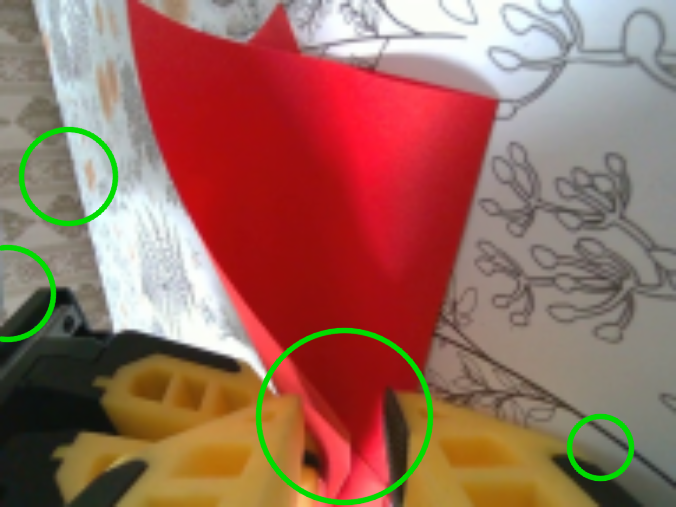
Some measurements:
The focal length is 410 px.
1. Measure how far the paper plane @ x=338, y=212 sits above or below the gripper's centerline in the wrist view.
up by 4.0 cm
